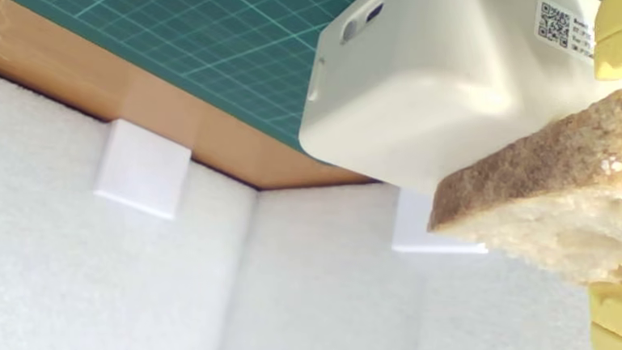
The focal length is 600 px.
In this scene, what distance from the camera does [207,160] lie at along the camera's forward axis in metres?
0.54

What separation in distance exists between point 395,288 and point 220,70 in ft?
0.67

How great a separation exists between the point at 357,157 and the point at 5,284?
286 millimetres

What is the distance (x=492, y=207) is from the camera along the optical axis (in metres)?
0.23

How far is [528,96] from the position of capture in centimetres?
21.1

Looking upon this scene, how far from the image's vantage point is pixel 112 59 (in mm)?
371

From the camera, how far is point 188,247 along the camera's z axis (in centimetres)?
52.4

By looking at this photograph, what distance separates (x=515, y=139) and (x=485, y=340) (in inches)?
7.97

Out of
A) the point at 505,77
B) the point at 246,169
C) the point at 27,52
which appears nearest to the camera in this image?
the point at 505,77

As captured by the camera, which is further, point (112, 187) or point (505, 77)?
point (112, 187)

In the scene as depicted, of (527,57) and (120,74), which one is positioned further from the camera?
(120,74)

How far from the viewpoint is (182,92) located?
0.40 metres

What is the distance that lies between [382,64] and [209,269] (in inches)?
14.23

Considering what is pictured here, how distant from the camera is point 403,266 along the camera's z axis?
44.8 cm

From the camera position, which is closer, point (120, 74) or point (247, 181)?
point (120, 74)

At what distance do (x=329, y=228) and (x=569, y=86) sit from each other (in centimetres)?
30.8

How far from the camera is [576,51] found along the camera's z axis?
22.3cm

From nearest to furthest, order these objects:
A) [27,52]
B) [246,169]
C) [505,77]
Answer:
[505,77] < [27,52] < [246,169]

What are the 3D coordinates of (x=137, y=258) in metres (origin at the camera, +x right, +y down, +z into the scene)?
(-0.142, 0.068, 0.489)

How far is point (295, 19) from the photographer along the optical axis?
0.947 feet

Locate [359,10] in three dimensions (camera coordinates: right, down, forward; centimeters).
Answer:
(2.0, -6.8, 25.5)

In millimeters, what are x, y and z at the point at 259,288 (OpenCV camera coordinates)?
(-46, 101, 538)

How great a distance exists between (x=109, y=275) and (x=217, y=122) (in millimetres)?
152
